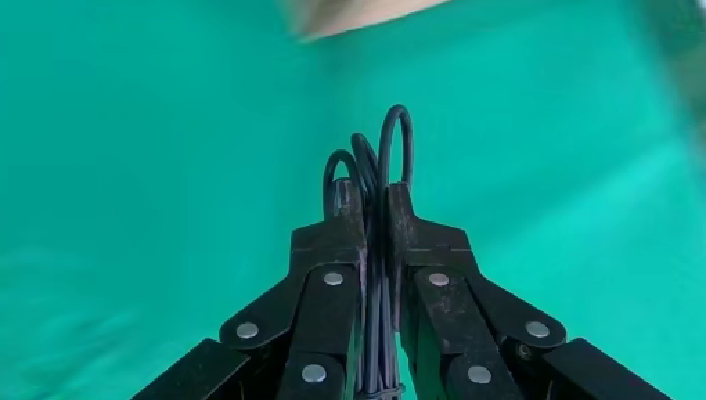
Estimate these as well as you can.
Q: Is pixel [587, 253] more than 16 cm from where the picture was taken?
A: Yes
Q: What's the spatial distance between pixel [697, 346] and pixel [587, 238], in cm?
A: 8.5 cm
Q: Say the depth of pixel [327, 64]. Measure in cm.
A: 25.6 cm
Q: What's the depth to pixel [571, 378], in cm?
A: 9.0 cm
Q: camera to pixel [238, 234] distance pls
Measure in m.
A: 0.227 m
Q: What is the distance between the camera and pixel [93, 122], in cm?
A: 21.1 cm
